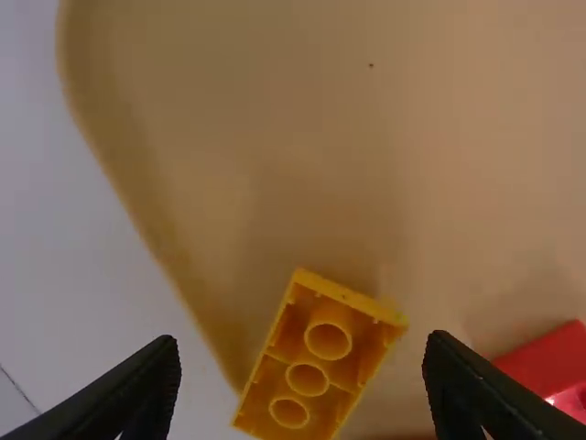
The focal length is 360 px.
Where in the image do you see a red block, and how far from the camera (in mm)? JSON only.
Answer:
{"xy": [553, 367], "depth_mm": 100}

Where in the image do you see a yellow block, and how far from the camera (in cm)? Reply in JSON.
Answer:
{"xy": [308, 362], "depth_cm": 10.3}

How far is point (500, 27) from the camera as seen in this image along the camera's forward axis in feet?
0.274

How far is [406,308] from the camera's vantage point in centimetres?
11.7

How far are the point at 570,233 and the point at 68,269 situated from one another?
0.178 meters

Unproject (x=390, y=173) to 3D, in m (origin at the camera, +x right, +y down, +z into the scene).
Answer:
(0.026, -0.014, 0.102)

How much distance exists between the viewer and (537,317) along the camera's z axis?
0.108 metres

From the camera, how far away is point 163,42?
4.05 inches

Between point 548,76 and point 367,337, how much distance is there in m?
0.081

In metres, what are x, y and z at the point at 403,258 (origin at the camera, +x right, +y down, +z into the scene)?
(0.032, 0.011, 0.111)

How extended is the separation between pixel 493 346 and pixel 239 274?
8.8 cm

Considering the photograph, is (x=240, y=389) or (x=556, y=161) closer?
(x=556, y=161)

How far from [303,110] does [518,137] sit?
0.187 ft

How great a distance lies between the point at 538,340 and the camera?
0.109 m

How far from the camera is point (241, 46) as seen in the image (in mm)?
98

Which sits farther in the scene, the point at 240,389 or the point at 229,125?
the point at 240,389

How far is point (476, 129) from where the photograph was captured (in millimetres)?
93

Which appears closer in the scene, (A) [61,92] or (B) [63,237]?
(A) [61,92]

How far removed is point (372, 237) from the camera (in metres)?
0.111
